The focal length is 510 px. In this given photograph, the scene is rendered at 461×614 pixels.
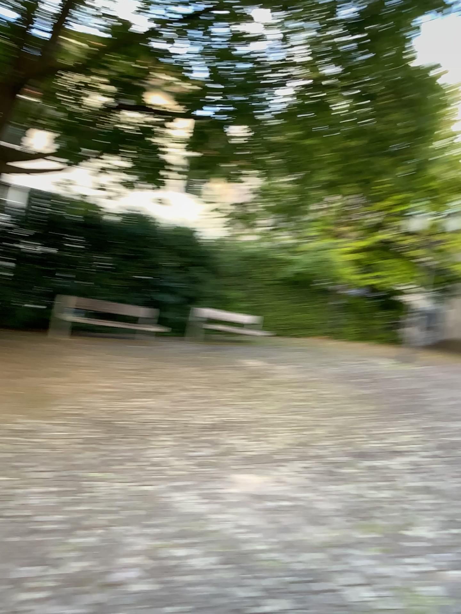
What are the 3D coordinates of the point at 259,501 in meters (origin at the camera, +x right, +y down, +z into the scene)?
(0.18, 1.25, 3.17)

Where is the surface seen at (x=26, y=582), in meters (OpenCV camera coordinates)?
(-0.82, 1.14, 2.05)

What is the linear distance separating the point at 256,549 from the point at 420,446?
2755 millimetres

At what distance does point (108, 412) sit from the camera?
15.3ft

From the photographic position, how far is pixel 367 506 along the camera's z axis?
3.31 m

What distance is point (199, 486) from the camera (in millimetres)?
3262

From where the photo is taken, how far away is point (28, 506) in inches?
107

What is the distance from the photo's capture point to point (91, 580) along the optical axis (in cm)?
213

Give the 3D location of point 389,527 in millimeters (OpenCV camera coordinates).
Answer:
(946, 1351, 3025)

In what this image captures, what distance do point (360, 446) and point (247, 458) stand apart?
1.21m

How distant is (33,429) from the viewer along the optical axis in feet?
13.2

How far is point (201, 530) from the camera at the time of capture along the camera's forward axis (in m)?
2.69

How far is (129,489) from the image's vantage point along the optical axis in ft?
10.1

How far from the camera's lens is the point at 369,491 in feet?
11.7
